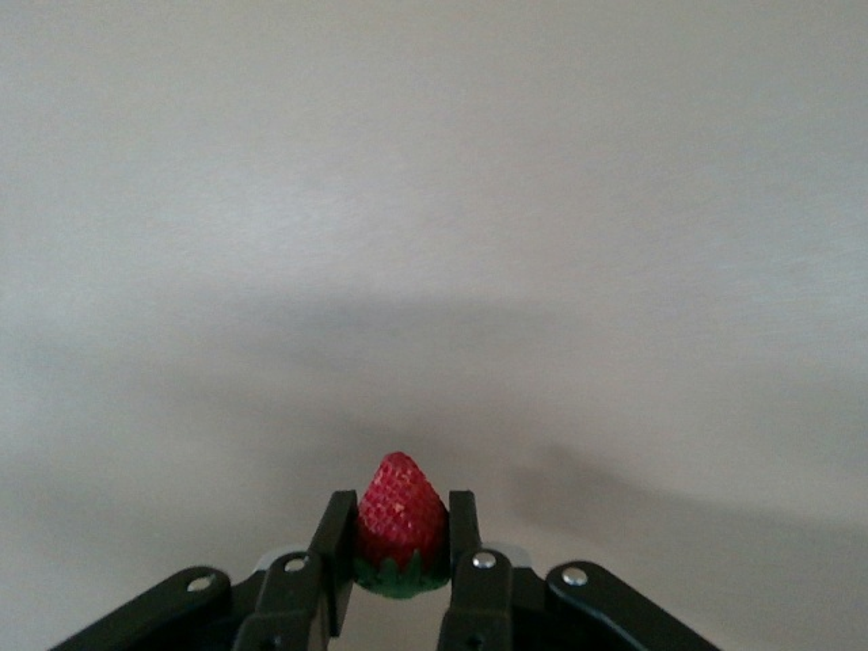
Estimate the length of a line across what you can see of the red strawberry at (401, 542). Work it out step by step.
Actual size ≈ 4.0 cm
Endpoints: (401, 452), (401, 598)
Apparent size = 598 - 452 = 146 px
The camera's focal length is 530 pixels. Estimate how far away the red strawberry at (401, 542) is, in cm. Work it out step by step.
Distance from the camera = focal length · actual size / apparent size = 530 · 4.0 / 146 = 14.5 cm
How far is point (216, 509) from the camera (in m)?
0.286
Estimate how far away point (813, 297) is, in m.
0.194
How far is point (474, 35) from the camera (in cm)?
23.2
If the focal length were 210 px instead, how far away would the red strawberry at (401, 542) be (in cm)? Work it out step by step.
Distance from the camera = focal length · actual size / apparent size = 210 · 4.0 / 146 = 5.8 cm
